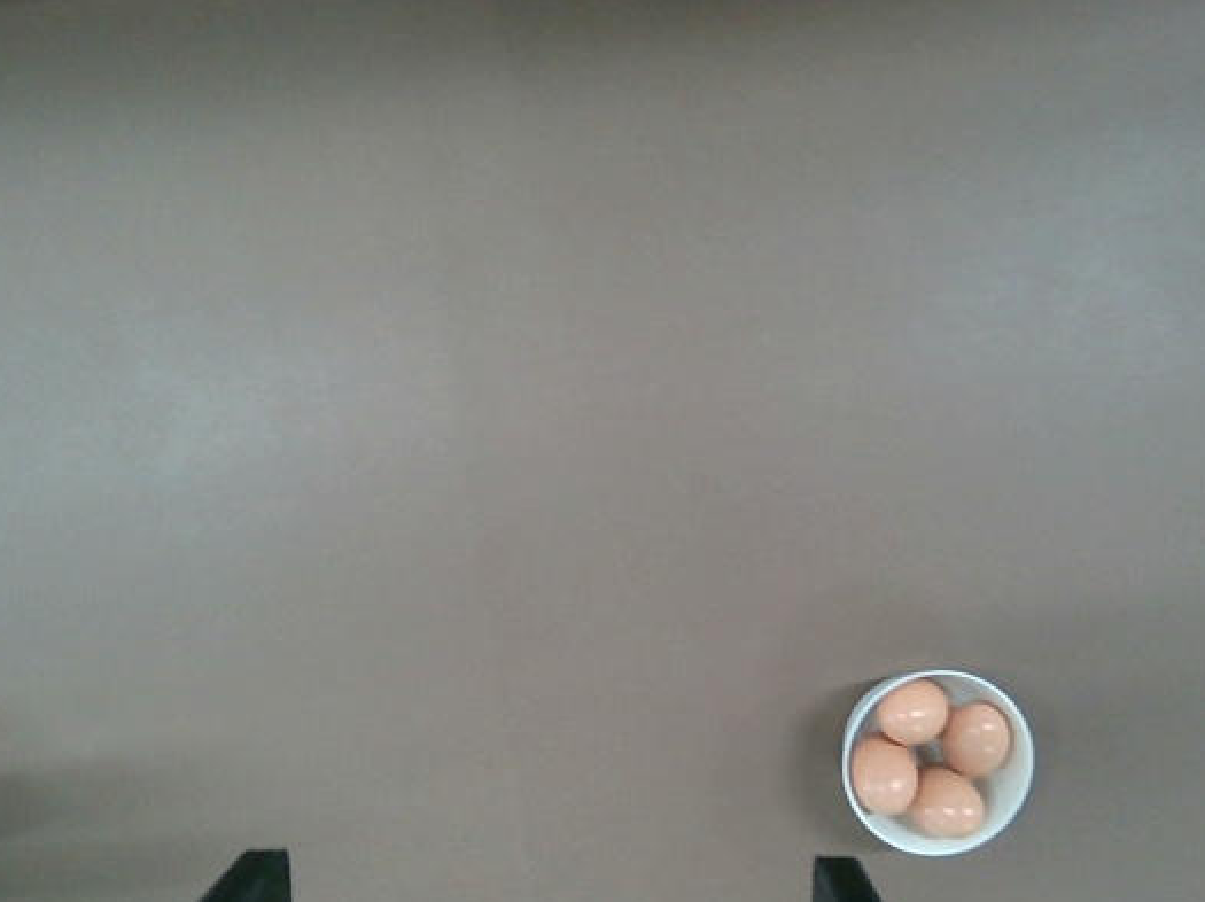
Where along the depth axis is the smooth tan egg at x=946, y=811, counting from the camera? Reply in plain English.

The camera depth at the smooth tan egg at x=946, y=811 is 542 millimeters.

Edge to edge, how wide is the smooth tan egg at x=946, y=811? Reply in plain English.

The estimated width of the smooth tan egg at x=946, y=811 is 42 millimeters.

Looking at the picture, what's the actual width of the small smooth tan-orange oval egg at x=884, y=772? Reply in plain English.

From the image, the width of the small smooth tan-orange oval egg at x=884, y=772 is estimated at 40 millimeters.

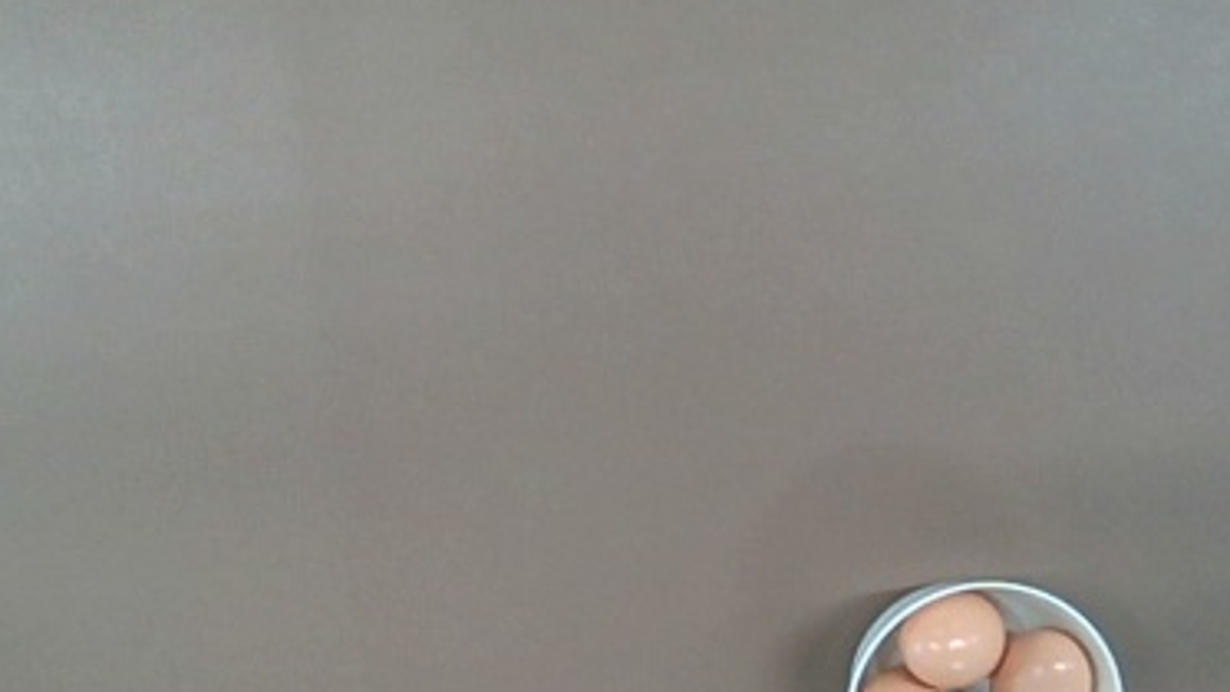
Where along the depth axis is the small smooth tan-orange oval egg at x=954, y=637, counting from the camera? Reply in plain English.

The camera depth at the small smooth tan-orange oval egg at x=954, y=637 is 535 millimeters.

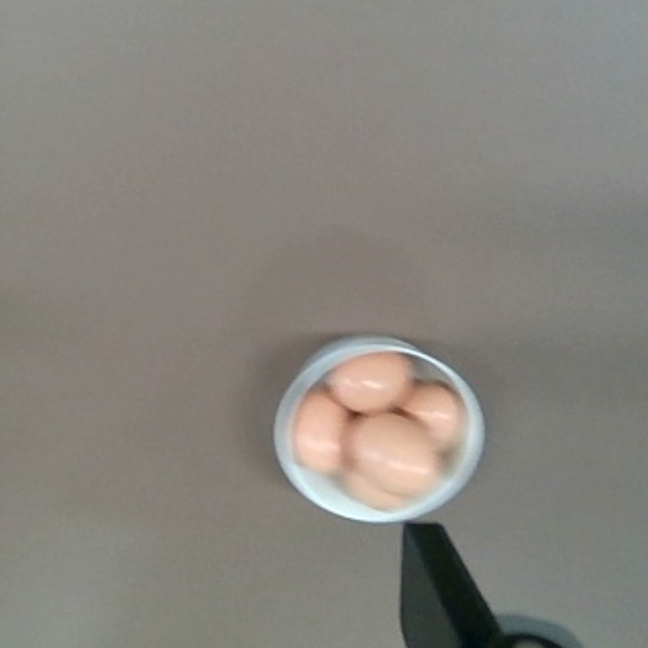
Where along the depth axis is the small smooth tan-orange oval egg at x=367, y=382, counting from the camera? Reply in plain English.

The camera depth at the small smooth tan-orange oval egg at x=367, y=382 is 466 millimeters.

